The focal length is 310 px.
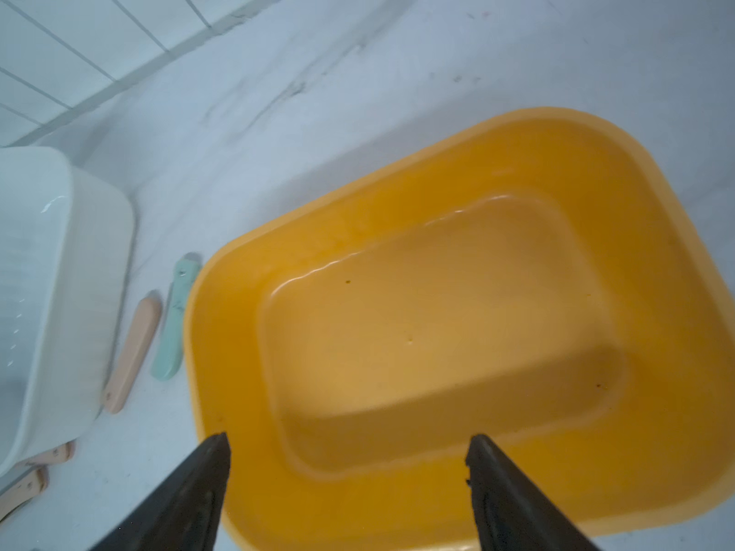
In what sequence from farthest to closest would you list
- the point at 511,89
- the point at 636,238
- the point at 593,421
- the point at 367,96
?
the point at 367,96, the point at 511,89, the point at 593,421, the point at 636,238

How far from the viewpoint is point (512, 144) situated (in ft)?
0.532

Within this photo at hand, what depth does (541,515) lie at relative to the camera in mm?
67

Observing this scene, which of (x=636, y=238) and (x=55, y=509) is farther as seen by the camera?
(x=55, y=509)

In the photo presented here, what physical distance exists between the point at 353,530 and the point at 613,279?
0.183m

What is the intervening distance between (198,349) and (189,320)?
17 millimetres

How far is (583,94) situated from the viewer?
0.679ft

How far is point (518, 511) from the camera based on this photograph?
0.070 metres

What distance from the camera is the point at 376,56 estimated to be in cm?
25.0

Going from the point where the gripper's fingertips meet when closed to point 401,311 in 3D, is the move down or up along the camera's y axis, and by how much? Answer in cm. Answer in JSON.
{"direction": "up", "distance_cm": 2.8}

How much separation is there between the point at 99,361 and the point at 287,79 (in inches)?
10.92

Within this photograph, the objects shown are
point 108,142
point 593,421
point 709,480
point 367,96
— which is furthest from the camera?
point 108,142

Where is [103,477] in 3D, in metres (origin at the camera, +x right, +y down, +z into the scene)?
(-0.232, 0.166, 0.256)

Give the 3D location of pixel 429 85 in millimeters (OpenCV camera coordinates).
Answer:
(46, -133, 235)

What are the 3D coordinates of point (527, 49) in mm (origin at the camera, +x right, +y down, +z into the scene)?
(110, -145, 221)

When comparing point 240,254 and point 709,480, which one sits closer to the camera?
point 709,480

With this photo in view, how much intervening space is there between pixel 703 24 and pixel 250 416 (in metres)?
0.353

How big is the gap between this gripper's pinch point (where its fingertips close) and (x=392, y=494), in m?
0.106

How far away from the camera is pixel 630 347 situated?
0.175 m

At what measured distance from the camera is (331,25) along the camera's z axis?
266mm

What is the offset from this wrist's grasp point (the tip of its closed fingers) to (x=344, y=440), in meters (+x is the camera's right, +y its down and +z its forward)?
(-0.010, 0.052, 0.110)

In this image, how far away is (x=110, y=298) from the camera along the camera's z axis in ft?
0.819

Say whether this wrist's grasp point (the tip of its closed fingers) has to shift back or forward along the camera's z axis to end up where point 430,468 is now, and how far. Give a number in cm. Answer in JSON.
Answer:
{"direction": "forward", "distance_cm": 9.2}

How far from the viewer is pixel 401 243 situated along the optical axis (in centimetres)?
21.6

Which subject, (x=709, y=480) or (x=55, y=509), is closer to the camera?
(x=709, y=480)

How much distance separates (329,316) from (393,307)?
0.046m

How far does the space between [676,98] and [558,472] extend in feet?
0.687
